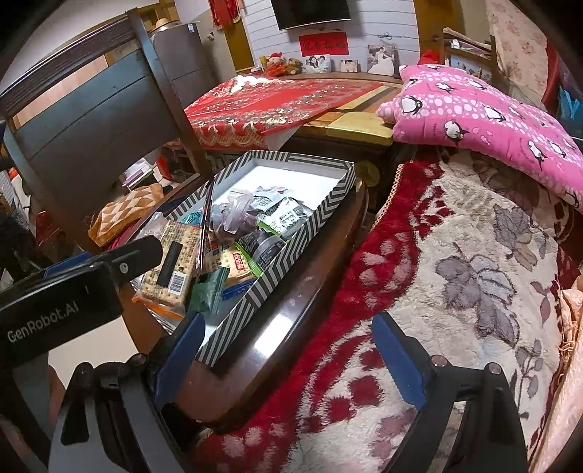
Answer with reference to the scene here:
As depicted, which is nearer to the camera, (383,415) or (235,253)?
(383,415)

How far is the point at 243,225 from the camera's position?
0.832 ft

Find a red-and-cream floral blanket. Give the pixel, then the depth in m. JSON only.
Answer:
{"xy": [456, 273], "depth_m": 0.210}

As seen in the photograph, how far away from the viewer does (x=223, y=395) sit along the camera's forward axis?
0.176 meters

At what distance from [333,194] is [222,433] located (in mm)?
313

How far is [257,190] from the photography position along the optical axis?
0.355 m

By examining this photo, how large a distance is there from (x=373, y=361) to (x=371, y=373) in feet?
0.041

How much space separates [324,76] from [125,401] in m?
1.942

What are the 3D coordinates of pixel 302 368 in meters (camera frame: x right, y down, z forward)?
(0.015, 0.118, 0.202)

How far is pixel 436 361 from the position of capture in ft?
0.217

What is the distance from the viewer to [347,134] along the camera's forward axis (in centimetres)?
46.7

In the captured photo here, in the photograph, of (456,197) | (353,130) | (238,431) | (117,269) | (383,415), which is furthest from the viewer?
(353,130)

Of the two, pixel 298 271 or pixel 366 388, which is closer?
pixel 366 388

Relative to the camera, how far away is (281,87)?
1.022 metres

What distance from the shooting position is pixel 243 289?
240 millimetres

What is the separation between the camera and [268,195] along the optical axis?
30.6 cm

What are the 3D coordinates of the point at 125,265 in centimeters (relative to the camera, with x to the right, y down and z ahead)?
(-7.7, 0.7, 8.5)

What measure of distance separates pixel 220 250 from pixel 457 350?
0.965ft
